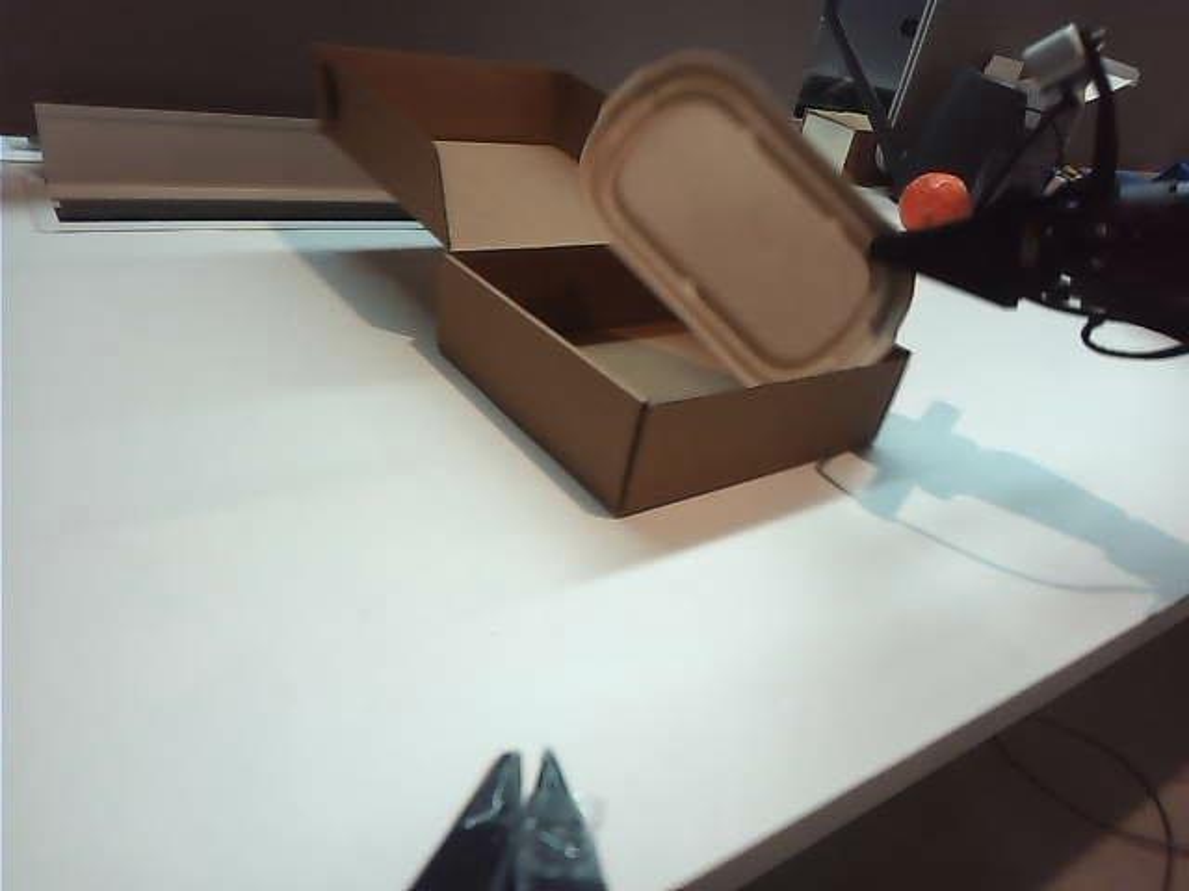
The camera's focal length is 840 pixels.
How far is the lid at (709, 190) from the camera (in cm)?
46.6
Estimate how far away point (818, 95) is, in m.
1.32
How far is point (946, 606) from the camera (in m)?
0.40
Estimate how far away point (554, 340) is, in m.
0.40
